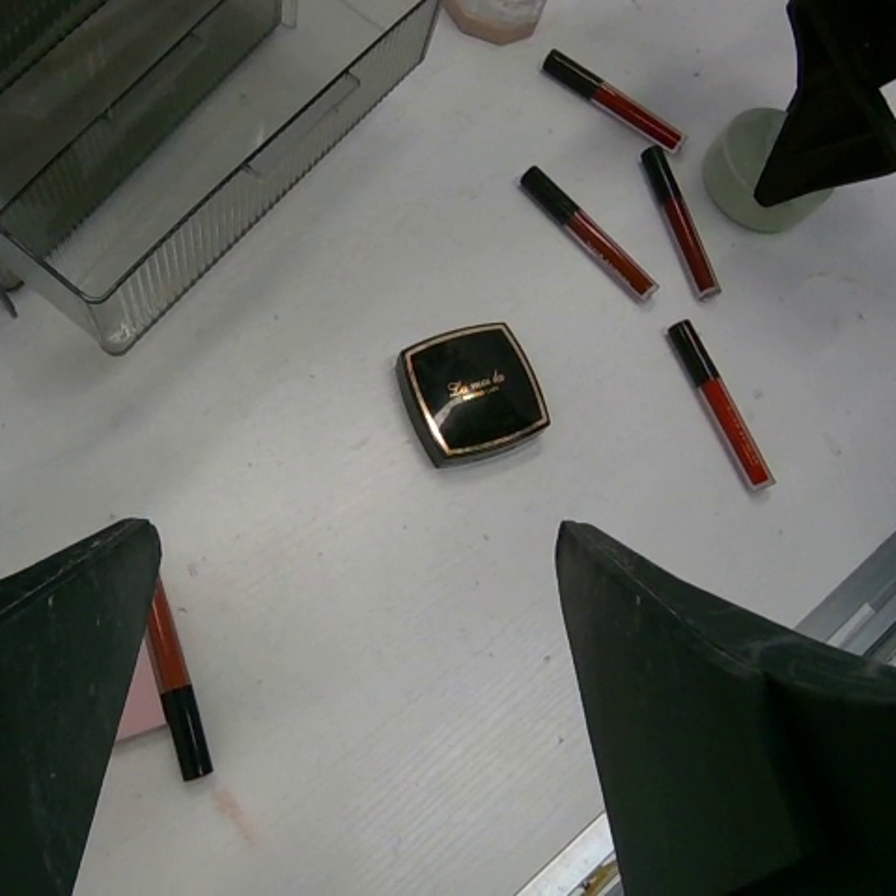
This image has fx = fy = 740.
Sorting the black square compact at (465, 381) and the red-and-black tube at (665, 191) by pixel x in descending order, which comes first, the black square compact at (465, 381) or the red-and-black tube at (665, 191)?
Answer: the red-and-black tube
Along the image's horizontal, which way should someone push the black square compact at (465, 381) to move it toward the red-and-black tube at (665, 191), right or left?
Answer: right
